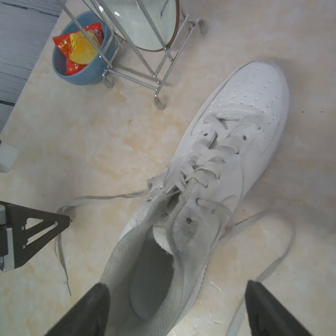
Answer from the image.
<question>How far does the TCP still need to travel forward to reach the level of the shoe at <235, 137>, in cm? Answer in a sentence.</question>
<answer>Measured along the approach axis, the fingertips are short of the shoe at <235, 137> by 11.5 cm.</answer>
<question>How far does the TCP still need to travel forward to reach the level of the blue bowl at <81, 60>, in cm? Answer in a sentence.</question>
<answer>Measured along the approach axis, the fingertips are short of the blue bowl at <81, 60> by 28.7 cm.</answer>
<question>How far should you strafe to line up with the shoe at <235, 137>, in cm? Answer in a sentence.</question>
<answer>Laterally, the shoe at <235, 137> lies away from the gripper tips by 5.4 cm to the right.</answer>
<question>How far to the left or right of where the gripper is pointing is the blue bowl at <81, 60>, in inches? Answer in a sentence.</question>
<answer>The side-to-side move that centers the gripper on the blue bowl at <81, 60> is 6.2 in to the left.</answer>
